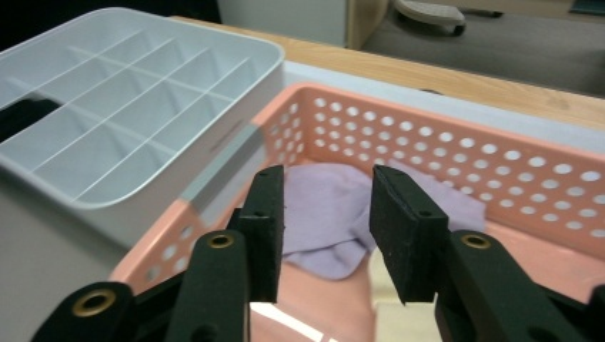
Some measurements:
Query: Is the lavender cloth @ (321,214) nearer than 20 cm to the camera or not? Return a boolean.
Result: false
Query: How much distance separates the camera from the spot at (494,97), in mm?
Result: 395 mm
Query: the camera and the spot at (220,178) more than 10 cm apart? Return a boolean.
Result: true
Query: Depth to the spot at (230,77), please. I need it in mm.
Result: 338 mm
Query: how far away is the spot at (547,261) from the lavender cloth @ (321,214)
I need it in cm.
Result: 17.3 cm
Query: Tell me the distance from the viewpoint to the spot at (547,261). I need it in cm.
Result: 23.1 cm
